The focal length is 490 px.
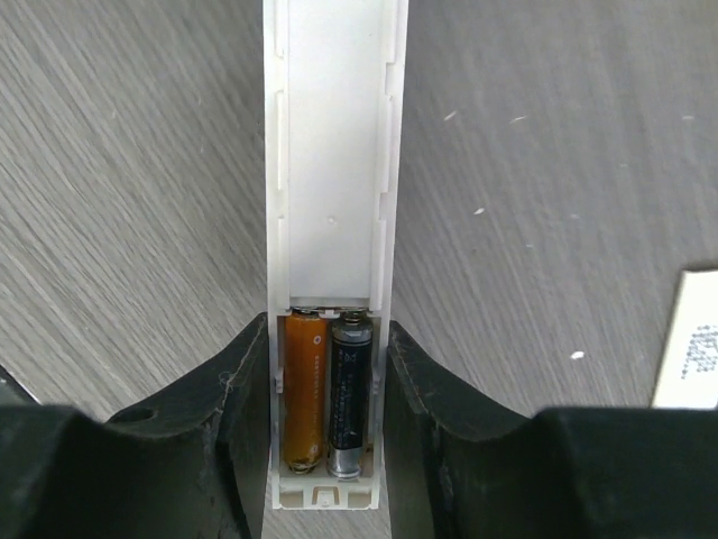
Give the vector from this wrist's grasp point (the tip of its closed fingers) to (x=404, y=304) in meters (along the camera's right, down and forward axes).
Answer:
(0.026, -0.004, 0.031)

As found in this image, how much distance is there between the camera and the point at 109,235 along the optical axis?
5.98 inches

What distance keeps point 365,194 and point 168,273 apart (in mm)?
83

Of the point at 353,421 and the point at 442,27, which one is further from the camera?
the point at 442,27

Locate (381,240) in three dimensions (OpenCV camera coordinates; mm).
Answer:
(5, -7, 117)

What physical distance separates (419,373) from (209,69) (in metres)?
0.105

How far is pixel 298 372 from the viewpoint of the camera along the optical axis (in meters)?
0.118

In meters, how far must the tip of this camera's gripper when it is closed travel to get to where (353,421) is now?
0.035

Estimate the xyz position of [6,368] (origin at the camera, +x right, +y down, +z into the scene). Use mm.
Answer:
(-123, 35, 163)

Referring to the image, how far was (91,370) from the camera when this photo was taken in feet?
0.552

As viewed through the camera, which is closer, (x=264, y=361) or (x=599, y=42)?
(x=264, y=361)

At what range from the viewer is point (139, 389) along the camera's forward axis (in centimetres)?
17.5

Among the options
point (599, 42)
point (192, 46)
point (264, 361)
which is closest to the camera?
point (264, 361)

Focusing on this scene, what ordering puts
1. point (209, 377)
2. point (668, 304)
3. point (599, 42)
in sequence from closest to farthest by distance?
point (209, 377)
point (599, 42)
point (668, 304)

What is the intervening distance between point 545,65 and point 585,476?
0.151 m

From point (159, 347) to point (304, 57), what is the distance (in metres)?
0.116

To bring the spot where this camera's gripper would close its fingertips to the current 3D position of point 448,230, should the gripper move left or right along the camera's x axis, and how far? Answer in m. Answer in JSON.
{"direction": "right", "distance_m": 0.041}

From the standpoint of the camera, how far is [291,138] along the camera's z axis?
0.106 metres

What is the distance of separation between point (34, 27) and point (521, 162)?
152mm

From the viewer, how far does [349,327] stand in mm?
118

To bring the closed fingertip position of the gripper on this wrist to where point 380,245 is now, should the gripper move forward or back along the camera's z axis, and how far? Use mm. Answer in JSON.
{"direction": "back", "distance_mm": 32}

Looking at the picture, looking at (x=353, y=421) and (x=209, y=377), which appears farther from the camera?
(x=353, y=421)

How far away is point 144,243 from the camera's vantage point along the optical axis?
0.155m

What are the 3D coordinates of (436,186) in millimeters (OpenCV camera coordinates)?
(26, -28, 165)

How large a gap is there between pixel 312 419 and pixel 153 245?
0.079 m

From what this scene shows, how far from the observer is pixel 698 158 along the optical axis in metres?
0.178

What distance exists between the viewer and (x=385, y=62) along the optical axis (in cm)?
10.4
